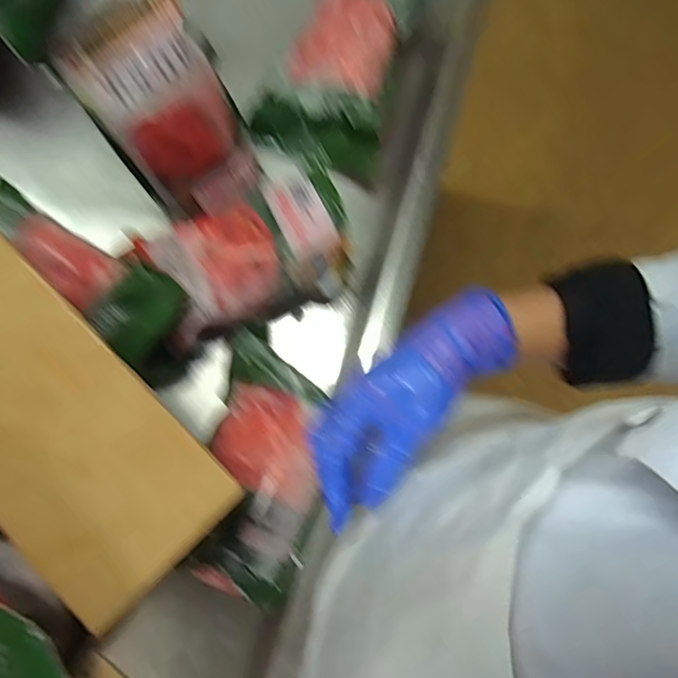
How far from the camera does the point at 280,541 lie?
17.22 inches

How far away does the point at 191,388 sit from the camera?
0.539 metres

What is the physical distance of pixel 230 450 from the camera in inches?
18.33

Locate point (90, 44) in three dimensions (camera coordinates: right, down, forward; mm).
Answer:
(-201, -236, 417)

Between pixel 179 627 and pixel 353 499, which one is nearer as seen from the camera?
pixel 353 499

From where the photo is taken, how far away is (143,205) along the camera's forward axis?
0.571 m

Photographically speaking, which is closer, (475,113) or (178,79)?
(178,79)

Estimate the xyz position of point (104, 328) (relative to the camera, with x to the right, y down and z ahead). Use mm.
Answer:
(-235, -9, 503)

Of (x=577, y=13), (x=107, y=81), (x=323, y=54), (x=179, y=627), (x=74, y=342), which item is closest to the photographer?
(x=74, y=342)

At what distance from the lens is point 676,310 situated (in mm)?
335

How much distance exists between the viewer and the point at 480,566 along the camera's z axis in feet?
0.680

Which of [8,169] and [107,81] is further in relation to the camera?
[8,169]

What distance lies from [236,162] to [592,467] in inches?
16.95

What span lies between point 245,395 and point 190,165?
22.3 centimetres

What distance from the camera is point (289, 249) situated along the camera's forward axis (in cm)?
49.0

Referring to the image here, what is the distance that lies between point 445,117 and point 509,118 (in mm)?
997

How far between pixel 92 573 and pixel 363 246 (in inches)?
15.62

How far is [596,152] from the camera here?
150.9 cm

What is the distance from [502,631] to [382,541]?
0.135 metres

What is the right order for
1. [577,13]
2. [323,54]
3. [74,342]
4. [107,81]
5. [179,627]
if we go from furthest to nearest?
[577,13]
[323,54]
[179,627]
[107,81]
[74,342]

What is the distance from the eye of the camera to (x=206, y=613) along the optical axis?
49.0cm

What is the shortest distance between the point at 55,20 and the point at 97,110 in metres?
0.067

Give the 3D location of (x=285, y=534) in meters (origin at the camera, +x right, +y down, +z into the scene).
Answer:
(-0.048, 0.169, 0.438)
